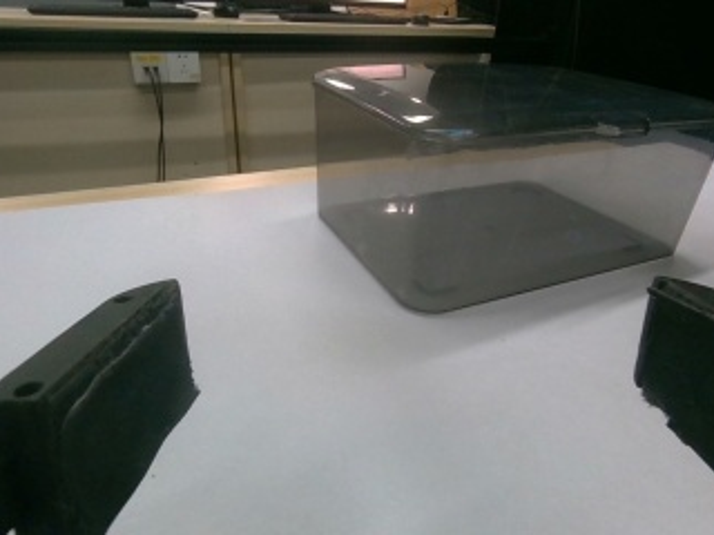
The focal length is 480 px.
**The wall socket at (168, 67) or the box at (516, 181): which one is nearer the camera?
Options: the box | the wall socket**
the box

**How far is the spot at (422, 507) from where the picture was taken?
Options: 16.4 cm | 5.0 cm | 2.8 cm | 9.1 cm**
16.4 cm

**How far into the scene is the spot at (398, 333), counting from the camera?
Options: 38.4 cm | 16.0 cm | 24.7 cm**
24.7 cm

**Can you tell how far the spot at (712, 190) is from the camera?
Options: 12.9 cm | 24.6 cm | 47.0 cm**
47.0 cm

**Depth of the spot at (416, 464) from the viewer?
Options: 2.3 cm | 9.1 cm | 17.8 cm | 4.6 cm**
17.8 cm

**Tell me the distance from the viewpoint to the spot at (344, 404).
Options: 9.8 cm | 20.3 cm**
20.3 cm

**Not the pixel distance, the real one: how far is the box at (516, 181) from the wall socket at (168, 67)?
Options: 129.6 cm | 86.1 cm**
129.6 cm

